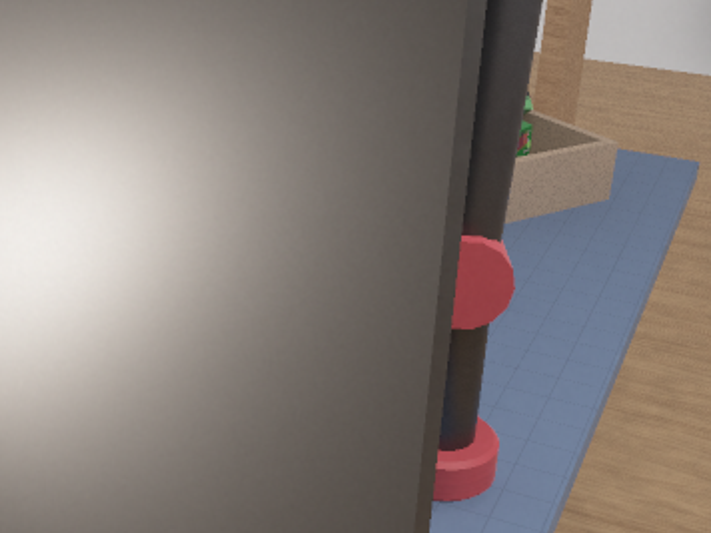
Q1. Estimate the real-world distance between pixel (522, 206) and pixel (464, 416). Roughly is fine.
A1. Best guess: 0.6 metres.

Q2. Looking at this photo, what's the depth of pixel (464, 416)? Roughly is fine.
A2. The camera is 0.8 metres from pixel (464, 416).

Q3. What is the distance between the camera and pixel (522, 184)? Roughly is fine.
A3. I'd say 1.4 metres.

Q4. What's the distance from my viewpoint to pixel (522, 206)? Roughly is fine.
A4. The depth is 1.4 metres.

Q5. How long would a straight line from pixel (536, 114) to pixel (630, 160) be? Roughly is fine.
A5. I get 0.2 metres.

